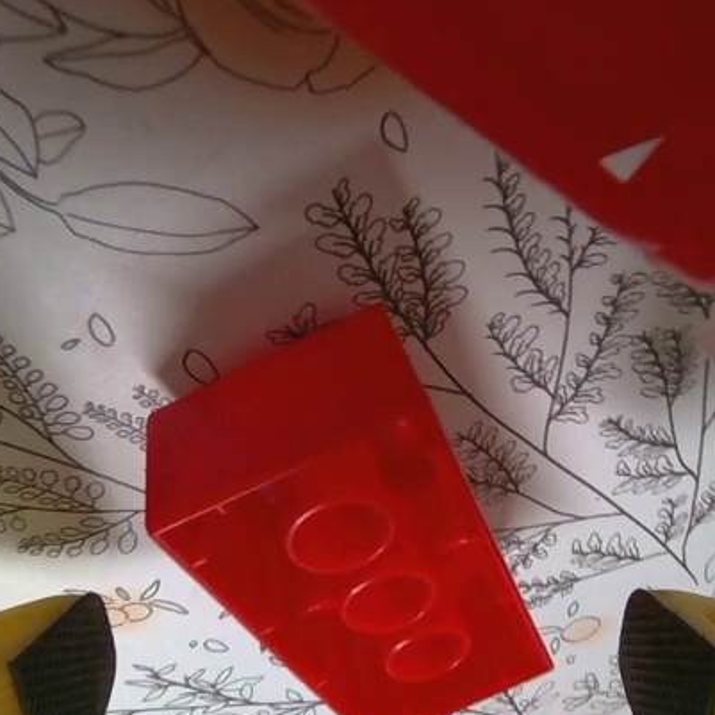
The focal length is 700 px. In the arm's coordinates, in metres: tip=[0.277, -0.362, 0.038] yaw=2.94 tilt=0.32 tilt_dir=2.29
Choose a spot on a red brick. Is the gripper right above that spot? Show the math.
Red brick: at (343, 564)
Going straight down, the gripper lands at: (365, 624)
Error right in the image ≈ -0.003 m
Error up in the image ≈ 0.016 m
Image right, in the arm's axes = (cos(yaw), sin(yaw)) = (cos(2.94), sin(2.94)) = (-0.980, 0.200)
Image up, in the arm's axes = (-sin(yaw), cos(yaw)) = (-0.200, -0.980)
Move = error right × image right + error up × image up = -0.003 × (-0.980, 0.200) + 0.016 × (-0.200, -0.980) = (0.000, -0.016) m
Goal = tip + move = (0.277, -0.362) + (0.000, -0.016) = (0.277, -0.378) m
Distance to move = √(0.000² + (-0.016)²) = 0.016 m
Lined up (within 0.02 m)? 0.016 < 0.02, so yes
